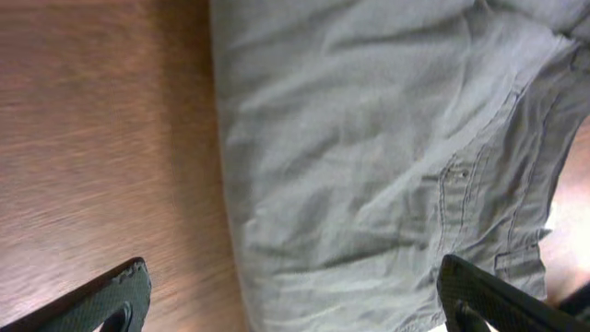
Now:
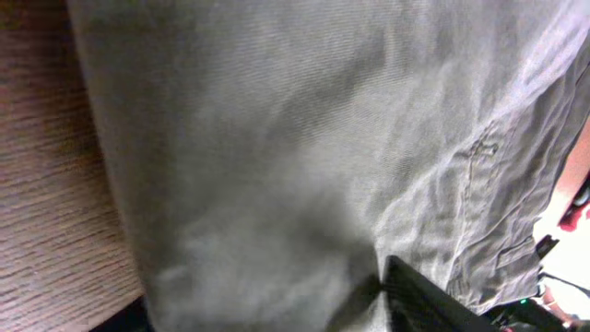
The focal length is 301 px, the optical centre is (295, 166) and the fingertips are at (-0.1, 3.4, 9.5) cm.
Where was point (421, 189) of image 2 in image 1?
[395, 200]
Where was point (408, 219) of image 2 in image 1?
[385, 219]
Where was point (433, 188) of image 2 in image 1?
[407, 200]
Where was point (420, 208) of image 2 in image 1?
[397, 213]
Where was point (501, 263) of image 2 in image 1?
[498, 264]
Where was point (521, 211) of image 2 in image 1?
[514, 222]
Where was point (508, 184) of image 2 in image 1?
[493, 200]
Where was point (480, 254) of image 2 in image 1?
[479, 256]
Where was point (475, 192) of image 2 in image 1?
[451, 204]
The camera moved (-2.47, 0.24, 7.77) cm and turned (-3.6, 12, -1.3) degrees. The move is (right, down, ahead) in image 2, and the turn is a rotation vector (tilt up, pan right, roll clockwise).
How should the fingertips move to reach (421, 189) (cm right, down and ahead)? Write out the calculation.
In image 1: (395, 200)
Lens distortion: small
With the camera's turn undone = (395, 200) rotated by (3.6, -12, 1.3) degrees = (328, 181)
Shift in x = 328 − 421 = -93 px
Pixels from centre = 328 − 295 = 33 px
Depth = (focal length × move right − pixels from centre × move ahead) / shift = (301 × (-2.47) − 33 × 7.77) / (-93) = (-743.47 − 256.41) / (-93) = -999.88 / (-93) = 10.8 cm
Right of the camera = (x − centre x) × depth / focal length = (421 − 295) × 10.8 / 301 = 4.5 cm
Down from the camera = (y − centre y) × depth / focal length = (189 − 166) × 10.8 / 301 = 0.8 cm
Offset = (right, down, depth) − fingertips = (4.5, 0.8, 10.8) − (-0.1, 3.4, 9.5) = (4.6, -2.6, 1.3) cm
Between the fingers? no
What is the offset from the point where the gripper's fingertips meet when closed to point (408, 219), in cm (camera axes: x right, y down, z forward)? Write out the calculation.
In image 1: (385, 219)
Lens distortion: small
With the camera's turn undone = (385, 219) rotated by (3.6, -12, 1.3) degrees = (318, 199)
Shift in x = 318 − 408 = -90 px
Pixels from centre = 318 − 295 = 23 px
Depth = (focal length × move right − pixels from centre × move ahead) / shift = (301 × (-2.47) − 23 × 7.77) / (-90) = (-743.47 − 178.71) / (-90) = -922.18 / (-90) = 10.2 cm
Right of the camera = (x − centre x) × depth / focal length = (408 − 295) × 10.2 / 301 = 3.8 cm
Down from the camera = (y − centre y) × depth / focal length = (219 − 166) × 10.2 / 301 = 1.8 cm
Offset = (right, down, depth) − fingertips = (3.8, 1.8, 10.2) − (-0.1, 3.4, 9.5) = (3.9, -1.6, 0.7) cm
Between the fingers? maybe
